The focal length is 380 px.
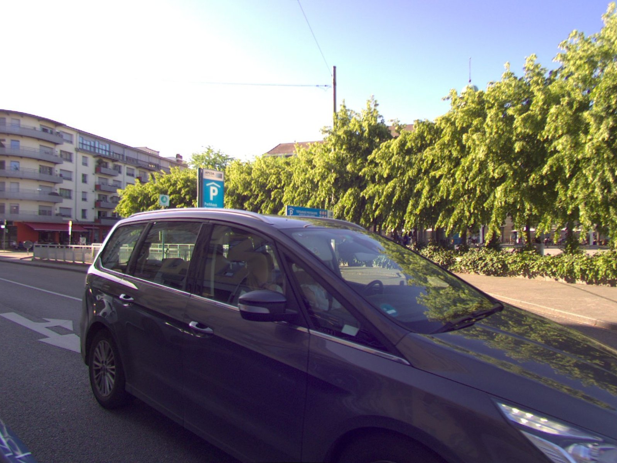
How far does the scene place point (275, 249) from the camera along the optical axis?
7.82 feet

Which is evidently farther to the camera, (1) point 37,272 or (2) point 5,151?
(2) point 5,151

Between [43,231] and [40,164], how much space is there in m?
9.60

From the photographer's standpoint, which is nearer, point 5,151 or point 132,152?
point 5,151

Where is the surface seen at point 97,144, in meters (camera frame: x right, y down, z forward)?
(-35.65, -14.15, 63.81)

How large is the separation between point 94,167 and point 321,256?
7084 centimetres

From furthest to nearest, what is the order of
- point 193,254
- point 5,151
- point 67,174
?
point 67,174
point 5,151
point 193,254

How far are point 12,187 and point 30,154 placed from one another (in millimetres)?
4972

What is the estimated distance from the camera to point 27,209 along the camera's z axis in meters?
51.9

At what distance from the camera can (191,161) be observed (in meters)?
52.8

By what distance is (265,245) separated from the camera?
2.42 m

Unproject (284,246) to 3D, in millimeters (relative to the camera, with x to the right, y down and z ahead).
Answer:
(-178, 110, 2791)

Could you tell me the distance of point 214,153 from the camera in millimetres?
57744

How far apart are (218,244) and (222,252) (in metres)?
0.13

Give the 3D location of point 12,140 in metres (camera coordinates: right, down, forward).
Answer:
(-40.06, -11.92, 50.87)

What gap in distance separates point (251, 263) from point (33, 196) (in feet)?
196

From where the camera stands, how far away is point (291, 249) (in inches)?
113

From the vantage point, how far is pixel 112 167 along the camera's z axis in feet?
220

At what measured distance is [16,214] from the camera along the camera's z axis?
169ft

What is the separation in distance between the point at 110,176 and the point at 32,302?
63.1 meters

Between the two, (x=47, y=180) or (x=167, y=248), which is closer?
(x=167, y=248)

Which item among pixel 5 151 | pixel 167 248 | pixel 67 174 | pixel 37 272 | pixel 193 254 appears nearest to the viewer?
pixel 167 248

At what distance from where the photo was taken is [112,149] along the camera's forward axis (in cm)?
6716
